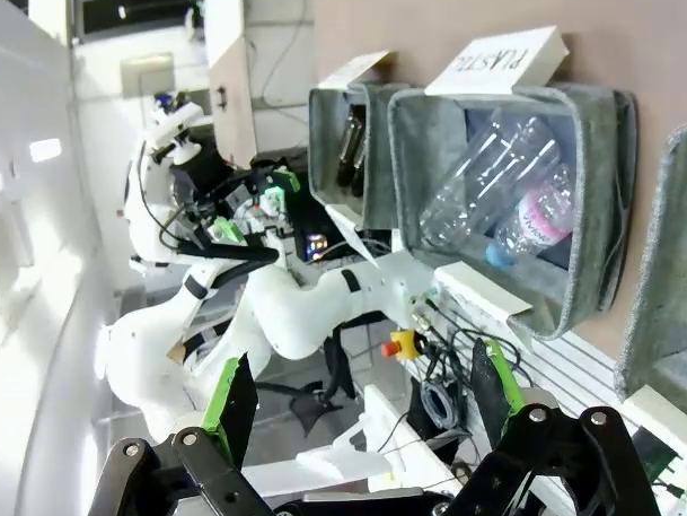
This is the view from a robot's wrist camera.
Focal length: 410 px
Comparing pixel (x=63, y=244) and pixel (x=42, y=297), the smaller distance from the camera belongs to pixel (x=42, y=297).
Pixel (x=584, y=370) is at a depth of 1.8 feet.
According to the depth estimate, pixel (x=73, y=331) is 10.1 feet from the camera.
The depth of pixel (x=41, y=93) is 9.4 feet.
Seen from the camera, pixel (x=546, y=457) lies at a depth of 0.3 feet.
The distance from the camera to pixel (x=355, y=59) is 2.3 feet.
